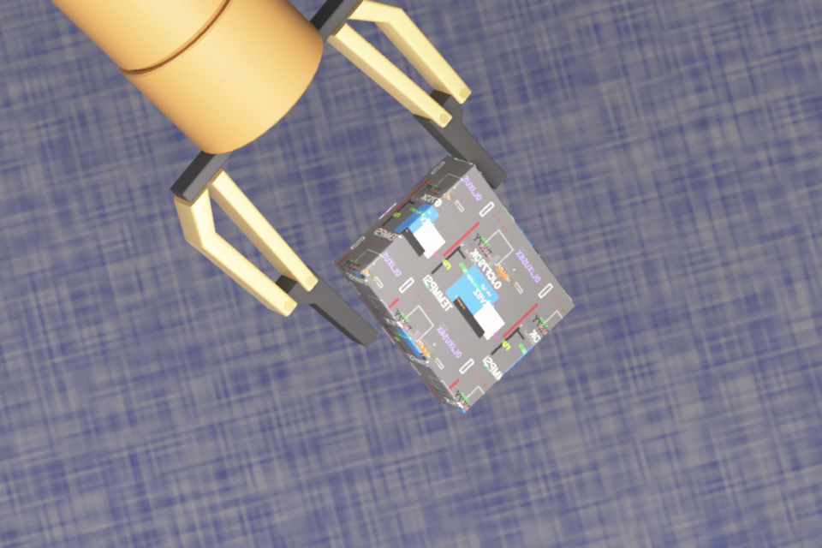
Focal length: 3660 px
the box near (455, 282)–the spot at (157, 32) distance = 0.20 metres
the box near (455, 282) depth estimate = 1.68 metres
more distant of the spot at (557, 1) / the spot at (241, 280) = the spot at (557, 1)
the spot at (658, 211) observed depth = 2.00 metres
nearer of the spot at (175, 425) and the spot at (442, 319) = the spot at (442, 319)
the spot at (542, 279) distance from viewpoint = 1.70 metres
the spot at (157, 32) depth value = 1.56 metres
